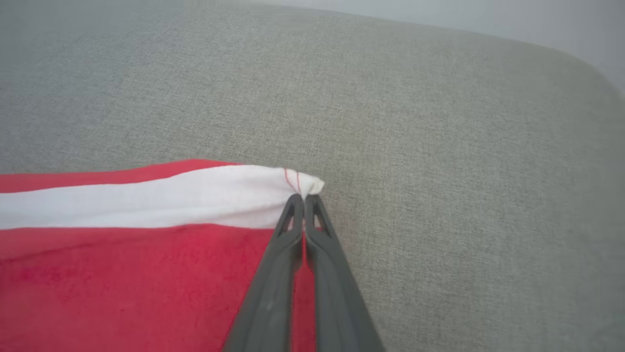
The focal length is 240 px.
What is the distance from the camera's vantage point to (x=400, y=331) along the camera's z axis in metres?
0.129

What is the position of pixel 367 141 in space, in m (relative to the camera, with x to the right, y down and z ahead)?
(0.041, -0.040, 0.180)

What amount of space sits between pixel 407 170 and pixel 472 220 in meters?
0.053

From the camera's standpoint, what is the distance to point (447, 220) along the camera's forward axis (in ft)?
0.509

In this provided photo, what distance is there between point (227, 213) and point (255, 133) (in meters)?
0.075

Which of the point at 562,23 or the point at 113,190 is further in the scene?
the point at 562,23

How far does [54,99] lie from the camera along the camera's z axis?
7.63 inches

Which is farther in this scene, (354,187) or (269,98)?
(269,98)

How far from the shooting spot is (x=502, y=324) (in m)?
0.130

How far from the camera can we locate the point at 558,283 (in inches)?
5.52

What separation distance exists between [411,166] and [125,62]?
27.0 centimetres

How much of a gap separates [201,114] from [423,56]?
0.216 metres

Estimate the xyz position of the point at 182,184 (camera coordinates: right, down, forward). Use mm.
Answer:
(-75, -6, 135)

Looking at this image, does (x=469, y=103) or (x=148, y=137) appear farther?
(x=469, y=103)

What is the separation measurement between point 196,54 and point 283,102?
4.25 inches

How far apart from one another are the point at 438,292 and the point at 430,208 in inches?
2.07

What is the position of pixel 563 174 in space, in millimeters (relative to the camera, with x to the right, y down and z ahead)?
(193, -15, 176)

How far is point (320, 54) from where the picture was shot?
227 mm

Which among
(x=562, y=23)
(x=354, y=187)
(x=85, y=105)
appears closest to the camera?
(x=354, y=187)

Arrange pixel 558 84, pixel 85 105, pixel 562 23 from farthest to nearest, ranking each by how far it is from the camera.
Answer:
pixel 562 23, pixel 558 84, pixel 85 105

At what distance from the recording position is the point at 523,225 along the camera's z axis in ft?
0.511

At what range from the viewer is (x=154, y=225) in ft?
0.439

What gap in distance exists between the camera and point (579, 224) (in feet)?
0.519
